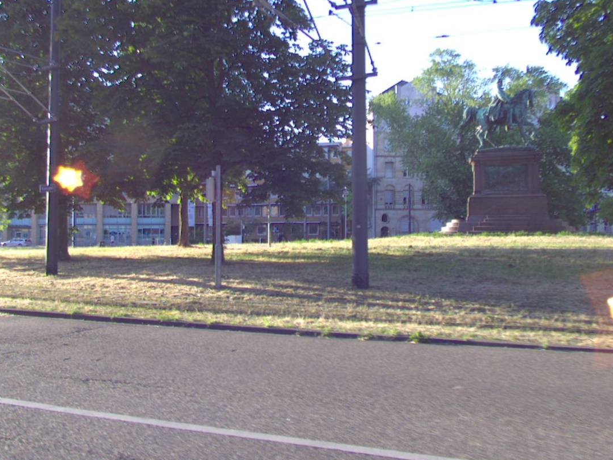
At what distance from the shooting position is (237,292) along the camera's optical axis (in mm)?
14207

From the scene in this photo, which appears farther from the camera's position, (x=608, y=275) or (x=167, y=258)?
(x=167, y=258)

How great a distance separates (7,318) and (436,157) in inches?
2083

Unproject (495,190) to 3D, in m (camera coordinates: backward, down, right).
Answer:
(-39.72, -2.63, 12.83)

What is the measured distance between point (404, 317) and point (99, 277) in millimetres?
10910

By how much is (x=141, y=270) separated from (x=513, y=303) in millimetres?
12654

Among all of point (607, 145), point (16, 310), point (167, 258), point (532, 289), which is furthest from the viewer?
point (167, 258)

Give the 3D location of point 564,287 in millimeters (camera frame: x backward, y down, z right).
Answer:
(-13647, 1299, 5976)

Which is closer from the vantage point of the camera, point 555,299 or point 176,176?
point 555,299

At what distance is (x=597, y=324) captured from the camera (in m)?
9.85

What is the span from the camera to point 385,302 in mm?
12773

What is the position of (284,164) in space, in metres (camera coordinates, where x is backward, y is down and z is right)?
(-16.32, -1.83, -0.63)

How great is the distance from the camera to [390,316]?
1074 centimetres

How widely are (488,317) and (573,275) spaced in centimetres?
593

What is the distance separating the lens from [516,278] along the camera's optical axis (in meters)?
15.5

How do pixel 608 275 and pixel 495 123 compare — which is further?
pixel 495 123

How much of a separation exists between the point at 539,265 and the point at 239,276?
953cm

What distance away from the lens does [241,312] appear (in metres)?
11.4

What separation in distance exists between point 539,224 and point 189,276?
1101 inches

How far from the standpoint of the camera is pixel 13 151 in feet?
70.6

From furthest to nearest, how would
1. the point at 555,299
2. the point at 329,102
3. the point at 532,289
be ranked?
the point at 329,102, the point at 532,289, the point at 555,299

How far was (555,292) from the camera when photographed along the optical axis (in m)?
12.9

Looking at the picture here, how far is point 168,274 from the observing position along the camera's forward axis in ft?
57.3
